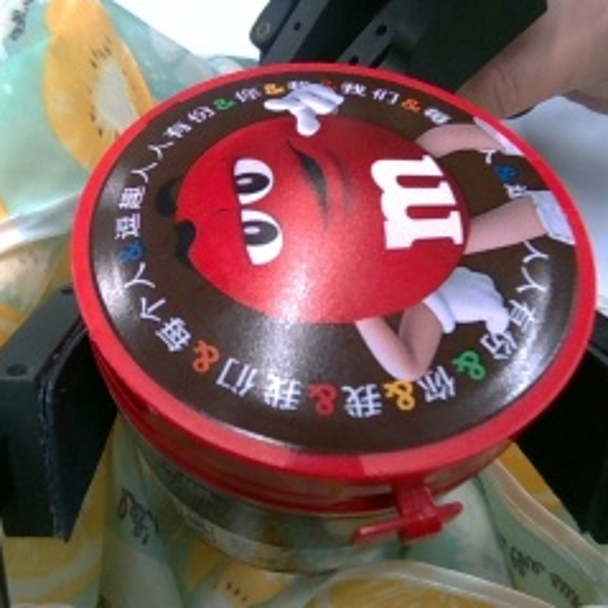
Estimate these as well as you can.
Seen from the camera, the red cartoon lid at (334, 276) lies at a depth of 0.068 m.
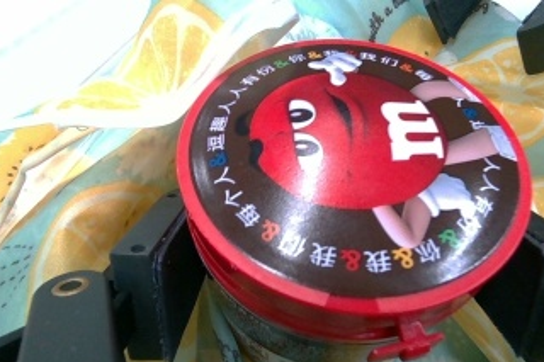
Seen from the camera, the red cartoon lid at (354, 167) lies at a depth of 0.066 m.
